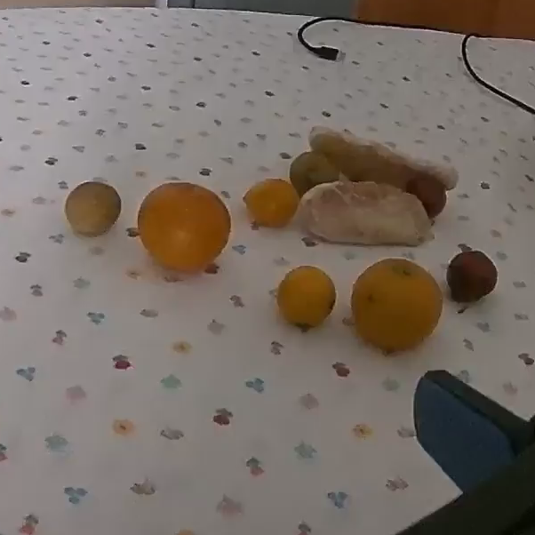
The orange at [185, 225] narrower than 6.3 cm? Yes or no?
Answer:
Yes
What horizontal direction, left or right, takes the orange at [185, 225] to the small fruit at [396, 301] in this picture?
Answer:
Right
